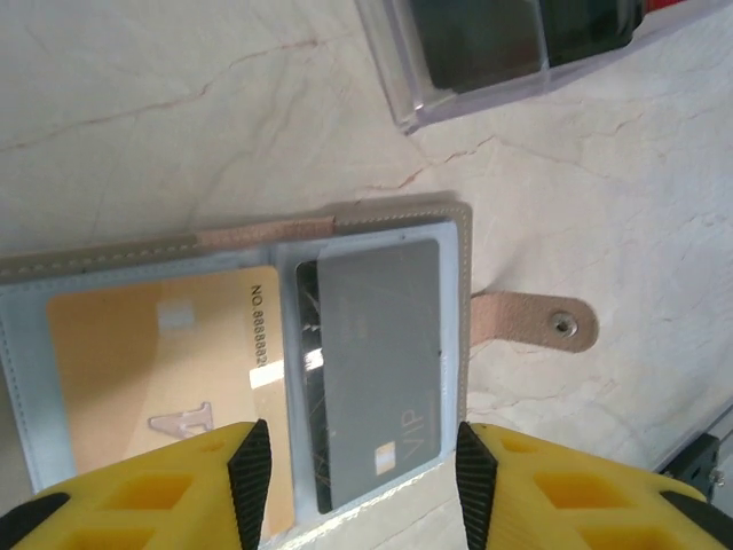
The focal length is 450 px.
**Question:** Tell me the gap between the fingertips and the grey VIP credit card seen at (378, 355). (in mm) Answer in a sentence.
**Answer:** Measured at the fingertips, my distance to the grey VIP credit card seen at (378, 355) is 57 mm.

**Question:** With respect to the gripper, is the card holder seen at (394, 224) located on the left or on the right? Answer in a sentence.
**Answer:** Relative to the end effector, the card holder falls on the right.

**Question:** Are you pointing at the tan-yellow credit card seen at (150, 355) closely enough that the miss is under 30 mm?
**Answer:** nope

**Question:** What is the up/down distance the TCP must travel in the tool frame to align with the card holder, in mm? Answer in a sentence.
**Answer:** Seen from the wrist camera, the card holder sits off the gripper axis vertically, at 20 mm up.

**Question:** The tan-yellow credit card seen at (150, 355): still ahead of the fingertips after they advance 50 mm in the direction they face?
**Answer:** nope

**Question:** How far forward until the jaws are level with the card holder, in mm? Answer in a sentence.
**Answer:** The along-axis distance from the fingertips to the card holder works out to 82 mm.

